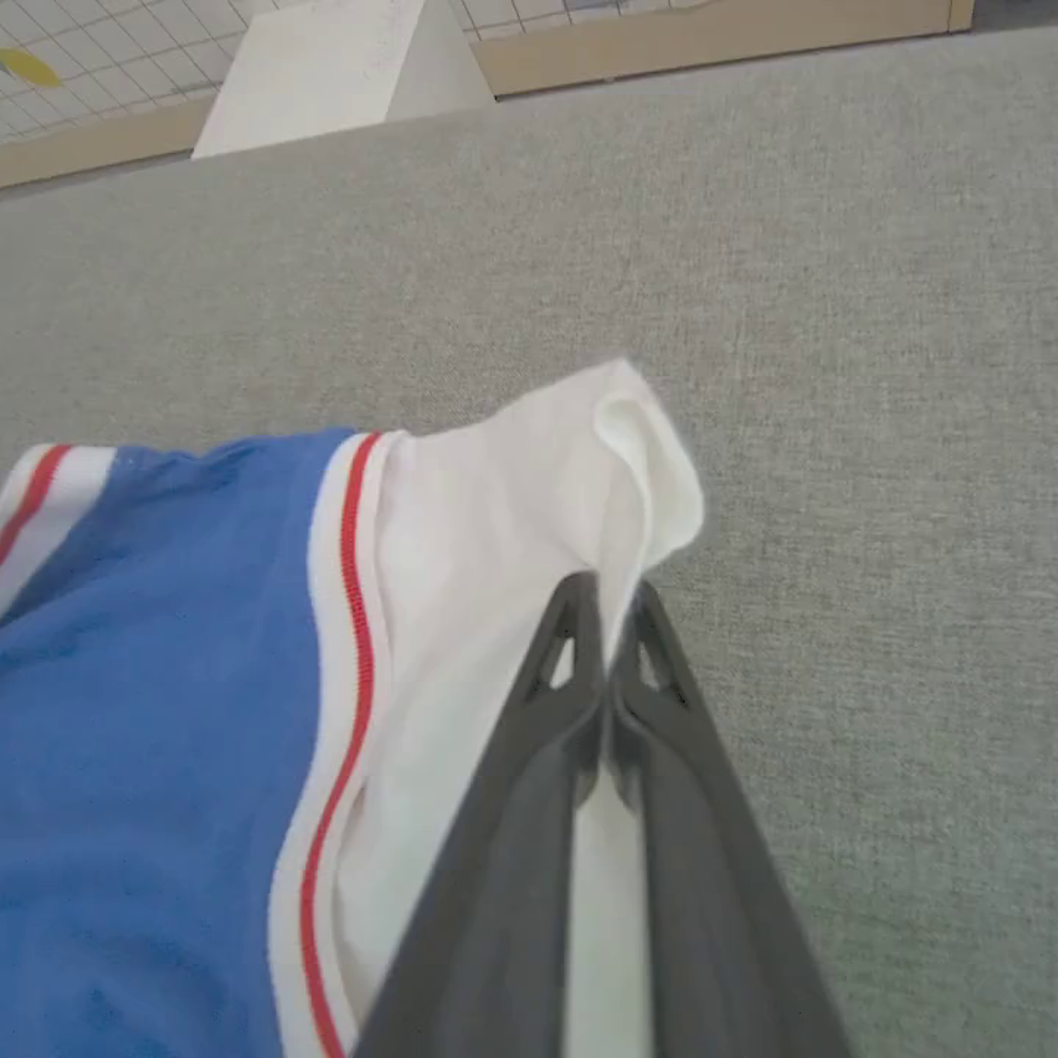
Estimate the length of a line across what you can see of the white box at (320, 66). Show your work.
Real span ≈ 25.2 cm
Edges: (221, 85), (466, 40)
Span in pixels = √((466 − 221)² + (85 − 40)²) = 249 px
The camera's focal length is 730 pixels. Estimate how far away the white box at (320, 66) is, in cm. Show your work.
Distance from the camera = focal length × real span ÷ span in pixels = 730 × 25.2 ÷ 249 = 73.9 cm
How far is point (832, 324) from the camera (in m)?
0.18
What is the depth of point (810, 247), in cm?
18.9
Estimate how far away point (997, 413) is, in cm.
15.7
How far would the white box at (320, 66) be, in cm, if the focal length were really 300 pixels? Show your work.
Distance from the camera = focal length × real span ÷ span in pixels = 300 × 25.2 ÷ 249 = 30.4 cm
